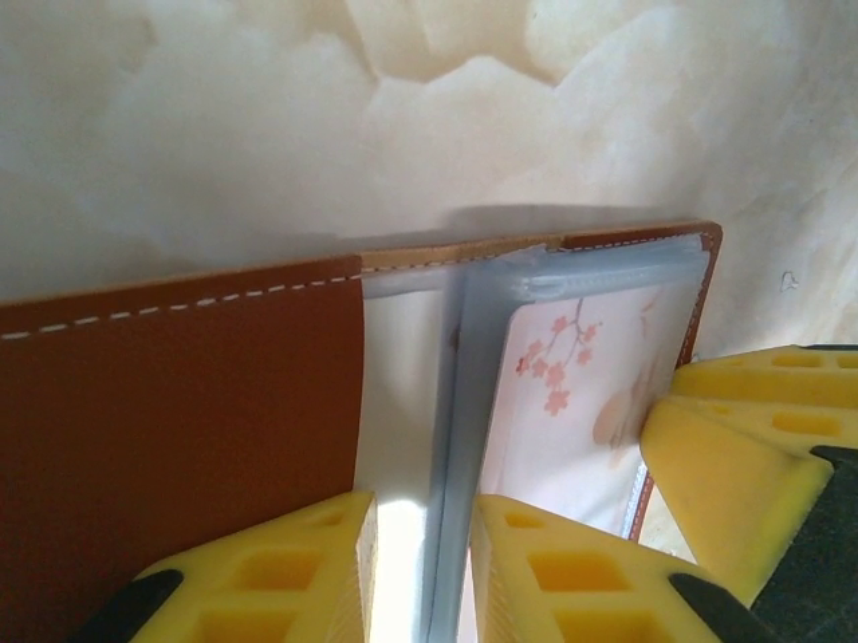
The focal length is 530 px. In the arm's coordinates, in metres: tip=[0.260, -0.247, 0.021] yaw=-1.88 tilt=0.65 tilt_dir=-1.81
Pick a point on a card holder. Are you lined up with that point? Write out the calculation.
Card holder: pixel (180, 411)
Where the gripper would land if it went straight down: (402, 496)
Offset right in the image ≈ -0.035 m
Offset up in the image ≈ 0.033 m
Image right, in the arm's axes = (cos(yaw), sin(yaw)) = (cos(-1.88), sin(-1.88)) = (-0.304, -0.953)
Image up, in the arm's axes = (-sin(yaw), cos(yaw)) = (0.953, -0.304)
Move = offset right × image right + offset up × image up = -0.035 × (-0.304, -0.953) + 0.033 × (0.953, -0.304) = (0.042, 0.023) m
Goal = tip + move = (0.260, -0.247) + (0.042, 0.023) = (0.302, -0.224) m
Distance to move = √(0.042² + 0.023²) = 0.048 m
Lined up (within 0.02 m)? 0.048 ≥ 0.02, so no
